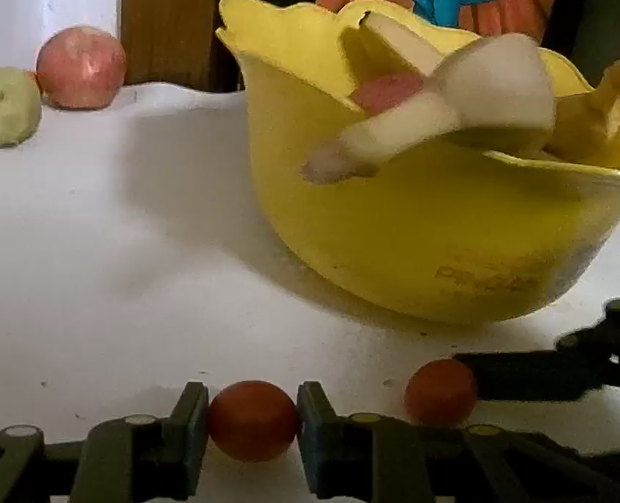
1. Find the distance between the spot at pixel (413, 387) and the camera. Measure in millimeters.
The spot at pixel (413, 387) sits about 182 millimeters away.
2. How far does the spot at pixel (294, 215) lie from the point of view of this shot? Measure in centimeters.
Around 20.9 centimeters.
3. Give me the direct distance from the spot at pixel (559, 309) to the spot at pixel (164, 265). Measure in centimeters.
Close to 19.5 centimeters.
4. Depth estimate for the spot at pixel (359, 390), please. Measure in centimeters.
The camera is 19.6 centimeters from the spot at pixel (359, 390).
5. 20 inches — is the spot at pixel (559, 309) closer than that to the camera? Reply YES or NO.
YES
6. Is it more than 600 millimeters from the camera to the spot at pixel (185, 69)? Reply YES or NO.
NO
